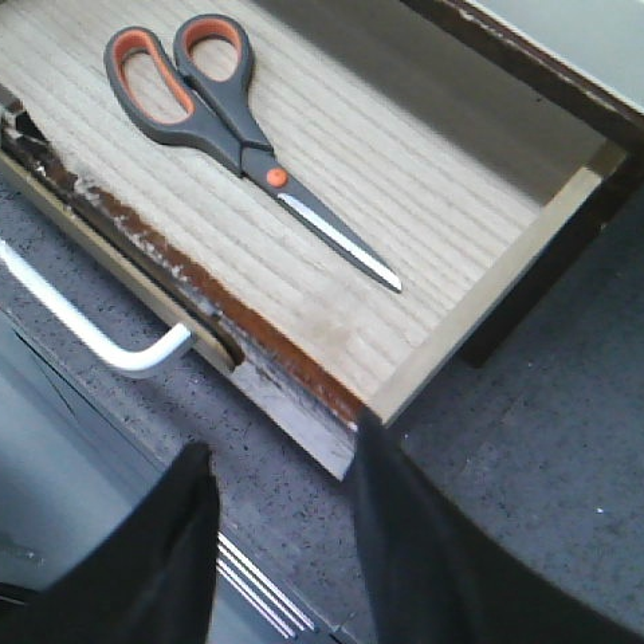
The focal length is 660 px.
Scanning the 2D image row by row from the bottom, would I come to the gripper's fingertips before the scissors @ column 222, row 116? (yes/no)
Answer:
Yes.
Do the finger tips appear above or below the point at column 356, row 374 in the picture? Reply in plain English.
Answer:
The finger tips appear below the point at column 356, row 374 in the picture.
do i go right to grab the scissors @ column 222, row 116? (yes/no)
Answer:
no
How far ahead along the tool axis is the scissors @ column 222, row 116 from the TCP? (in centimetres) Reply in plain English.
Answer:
24.1 centimetres in the pointing direction.
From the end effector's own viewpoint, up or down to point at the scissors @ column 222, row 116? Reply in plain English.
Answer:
That's a move up.
